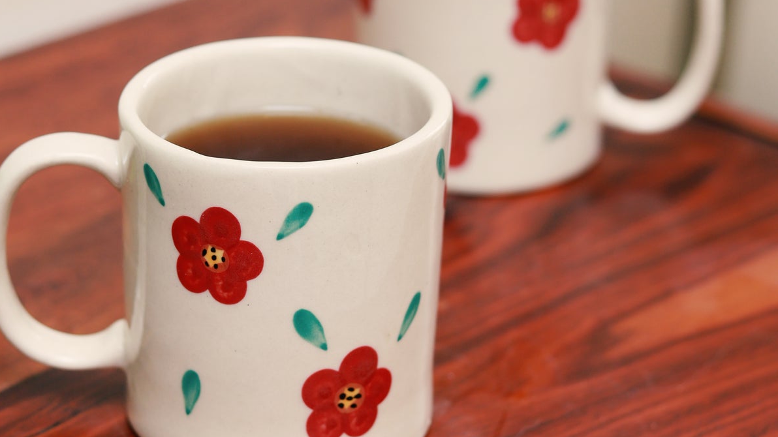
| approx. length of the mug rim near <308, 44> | 8.6 cm |
